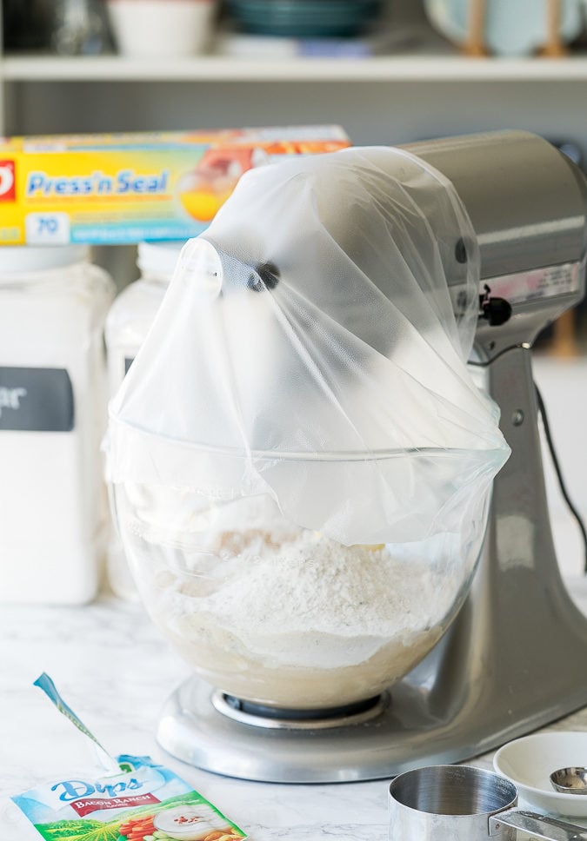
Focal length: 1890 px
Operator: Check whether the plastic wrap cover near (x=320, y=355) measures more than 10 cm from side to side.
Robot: Yes.
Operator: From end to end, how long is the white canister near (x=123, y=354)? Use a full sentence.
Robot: Tip to tip, the white canister near (x=123, y=354) measures about 24.3 cm.
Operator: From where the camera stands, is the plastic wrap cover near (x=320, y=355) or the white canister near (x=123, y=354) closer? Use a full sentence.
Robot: Measured from the camera, the closer of the plastic wrap cover near (x=320, y=355) and the white canister near (x=123, y=354) is the plastic wrap cover.
